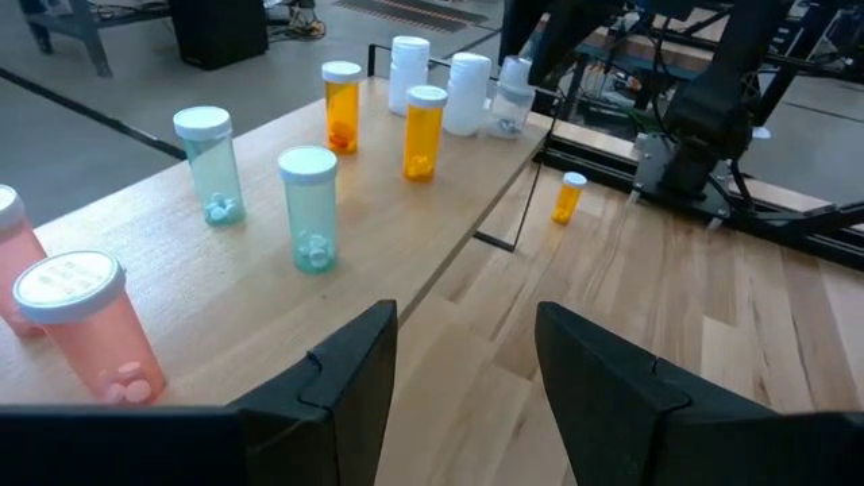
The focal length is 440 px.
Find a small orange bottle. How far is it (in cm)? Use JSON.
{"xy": [574, 181], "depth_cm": 51.6}
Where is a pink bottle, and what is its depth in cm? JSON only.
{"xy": [70, 289], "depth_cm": 12.6}
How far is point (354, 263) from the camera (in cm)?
23.8
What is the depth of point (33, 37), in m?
3.054
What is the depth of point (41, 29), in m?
2.864
